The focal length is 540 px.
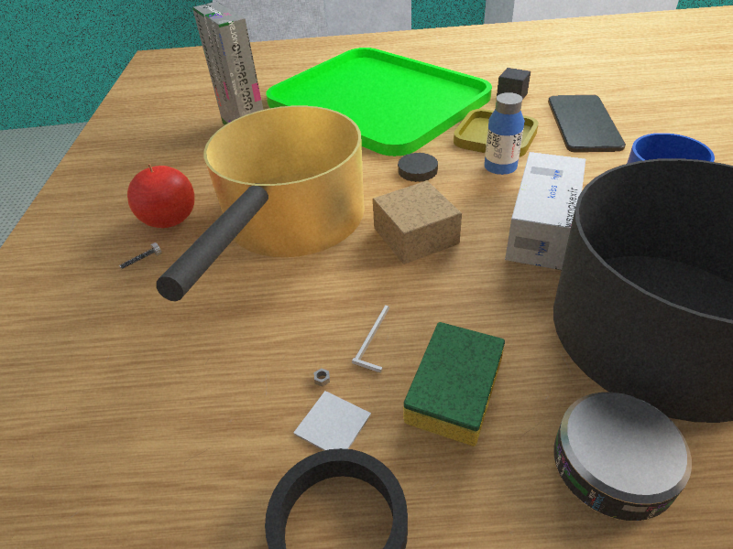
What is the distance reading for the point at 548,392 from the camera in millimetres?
445

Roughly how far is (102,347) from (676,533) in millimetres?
492

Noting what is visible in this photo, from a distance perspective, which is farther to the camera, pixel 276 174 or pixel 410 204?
pixel 276 174

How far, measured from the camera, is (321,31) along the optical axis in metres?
2.125

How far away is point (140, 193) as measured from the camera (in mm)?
593

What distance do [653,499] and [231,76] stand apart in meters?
0.644

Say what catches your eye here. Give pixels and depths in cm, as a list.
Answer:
- box [544,209]: 53.4 cm
- can [621,456]: 36.5 cm
- tray [386,97]: 85.4 cm
- tile [332,423]: 43.2 cm

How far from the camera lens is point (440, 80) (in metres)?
0.889

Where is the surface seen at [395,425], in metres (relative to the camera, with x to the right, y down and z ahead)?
(0.023, 0.121, 0.431)

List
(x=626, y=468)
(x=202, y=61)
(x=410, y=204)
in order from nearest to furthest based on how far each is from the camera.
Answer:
(x=626, y=468)
(x=410, y=204)
(x=202, y=61)

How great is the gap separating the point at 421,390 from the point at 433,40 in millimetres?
813

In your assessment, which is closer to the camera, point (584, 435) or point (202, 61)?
point (584, 435)

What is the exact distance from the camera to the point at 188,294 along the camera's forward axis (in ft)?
1.822

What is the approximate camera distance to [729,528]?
360 mm

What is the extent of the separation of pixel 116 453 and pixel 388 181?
1.413ft

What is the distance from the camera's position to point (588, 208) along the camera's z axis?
48.1 cm

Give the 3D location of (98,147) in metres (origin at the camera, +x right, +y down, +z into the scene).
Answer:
(-0.395, -0.187, 0.794)

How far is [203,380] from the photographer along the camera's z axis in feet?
1.556
